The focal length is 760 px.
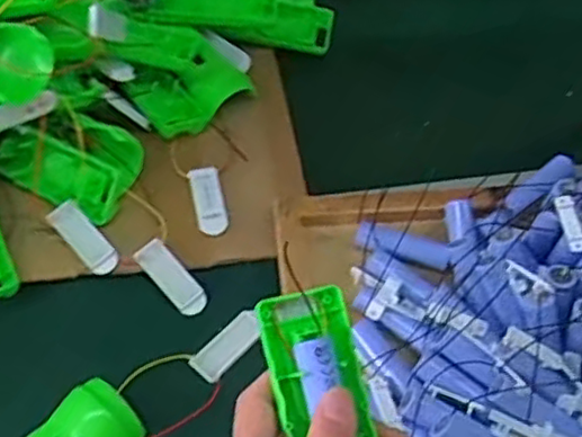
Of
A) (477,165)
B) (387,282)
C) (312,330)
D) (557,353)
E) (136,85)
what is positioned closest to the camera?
(312,330)

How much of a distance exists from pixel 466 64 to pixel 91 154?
60.2 centimetres

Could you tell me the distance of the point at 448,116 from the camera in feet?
3.646

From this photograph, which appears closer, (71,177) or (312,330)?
(312,330)

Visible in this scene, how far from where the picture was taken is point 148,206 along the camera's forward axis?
544 millimetres

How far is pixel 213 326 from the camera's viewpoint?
51.1 centimetres

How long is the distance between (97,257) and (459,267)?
0.244 metres

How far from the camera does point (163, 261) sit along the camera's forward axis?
0.522 metres

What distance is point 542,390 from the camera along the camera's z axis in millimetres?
458

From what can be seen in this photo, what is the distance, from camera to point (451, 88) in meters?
1.042

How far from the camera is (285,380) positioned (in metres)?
0.359

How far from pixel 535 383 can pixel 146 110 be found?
1.124ft

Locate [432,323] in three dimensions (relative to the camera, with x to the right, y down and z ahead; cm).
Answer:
(8.9, 6.6, 47.6)

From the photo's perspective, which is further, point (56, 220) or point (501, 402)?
point (56, 220)

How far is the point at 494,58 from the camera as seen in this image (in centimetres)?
97.6

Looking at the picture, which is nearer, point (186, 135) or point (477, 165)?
point (186, 135)

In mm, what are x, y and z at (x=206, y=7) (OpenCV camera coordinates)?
(-71, -176, 634)

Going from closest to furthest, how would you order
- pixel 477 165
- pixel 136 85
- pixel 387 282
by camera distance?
pixel 387 282
pixel 136 85
pixel 477 165

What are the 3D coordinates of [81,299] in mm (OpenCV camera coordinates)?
(-141, 54, 511)

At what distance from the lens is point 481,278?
48.2cm

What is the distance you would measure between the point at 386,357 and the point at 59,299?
220mm

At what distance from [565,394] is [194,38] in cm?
38.4

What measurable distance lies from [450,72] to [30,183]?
0.631m
